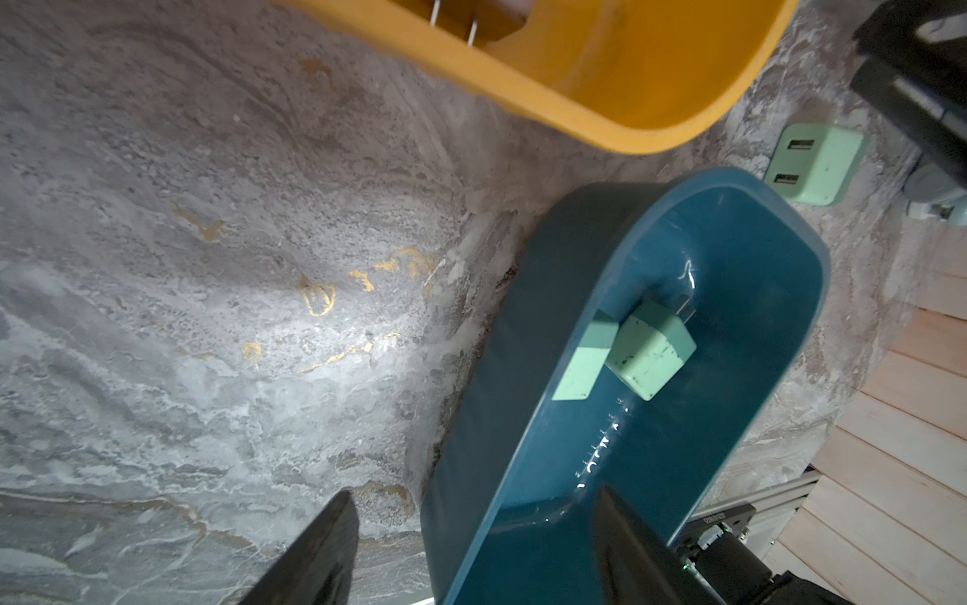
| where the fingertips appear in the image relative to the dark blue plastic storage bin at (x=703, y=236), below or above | Below |
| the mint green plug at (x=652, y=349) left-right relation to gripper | Right |
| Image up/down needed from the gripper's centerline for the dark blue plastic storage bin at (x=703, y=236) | Up |
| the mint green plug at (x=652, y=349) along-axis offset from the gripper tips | 9.8cm |
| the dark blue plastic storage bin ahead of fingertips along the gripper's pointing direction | 12.1cm |
